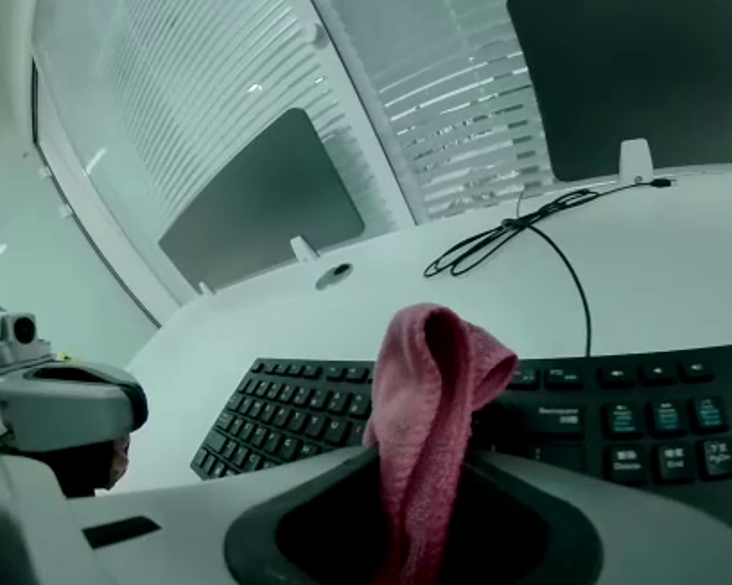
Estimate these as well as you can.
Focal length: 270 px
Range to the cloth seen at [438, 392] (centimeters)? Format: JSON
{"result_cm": 9.0}
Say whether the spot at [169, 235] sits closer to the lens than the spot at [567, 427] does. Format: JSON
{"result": false}
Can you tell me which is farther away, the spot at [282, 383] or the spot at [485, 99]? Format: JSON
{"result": "spot at [485, 99]"}
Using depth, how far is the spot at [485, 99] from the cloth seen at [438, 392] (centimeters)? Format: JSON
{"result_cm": 38.1}
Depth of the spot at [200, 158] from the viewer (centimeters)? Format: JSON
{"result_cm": 60.8}
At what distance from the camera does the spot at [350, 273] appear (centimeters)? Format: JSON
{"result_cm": 40.8}
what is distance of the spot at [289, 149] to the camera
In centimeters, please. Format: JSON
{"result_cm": 43.0}
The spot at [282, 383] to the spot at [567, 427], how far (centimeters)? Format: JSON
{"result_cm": 20.8}
